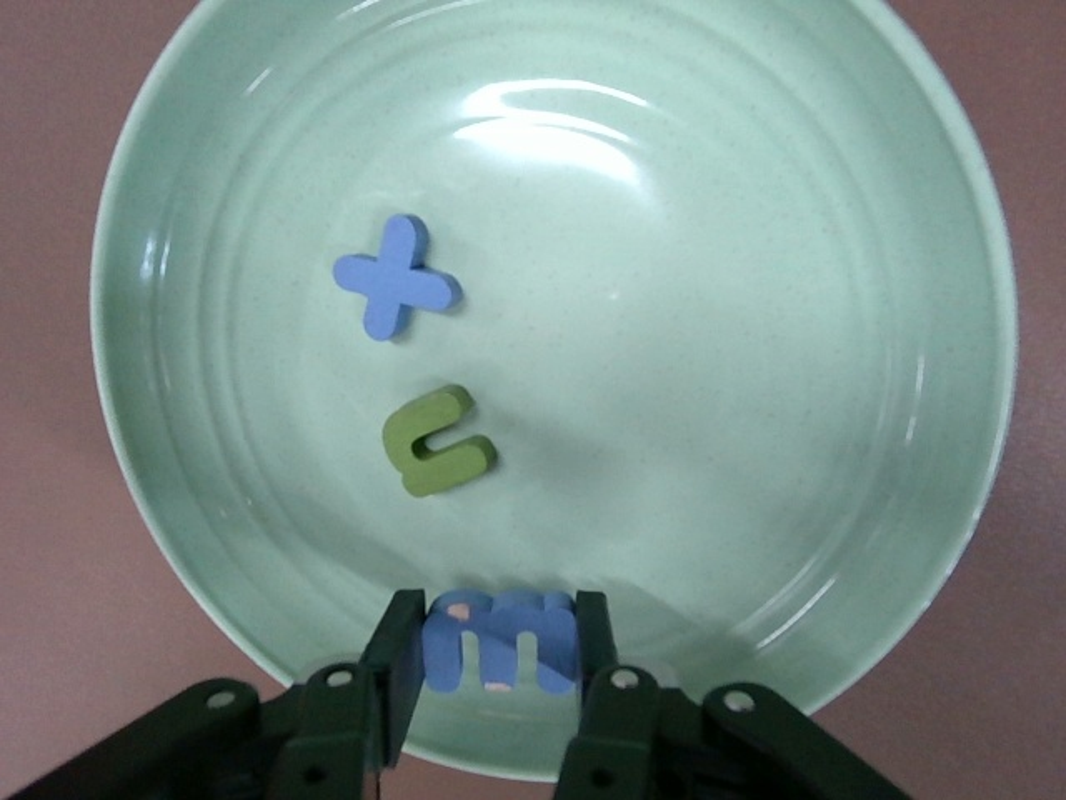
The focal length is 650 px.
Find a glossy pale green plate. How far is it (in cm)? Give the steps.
Location: (800, 334)
Opposite edges: (95, 356), (1016, 356)
Apparent size = 1016 - 95 = 921 px
Actual size ≈ 19.5 cm
Depth = focal length * actual size / apparent size = 650 * 19.5 / 921 = 13.8 cm
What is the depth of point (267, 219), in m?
0.159
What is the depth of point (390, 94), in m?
0.147
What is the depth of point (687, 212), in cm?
14.4
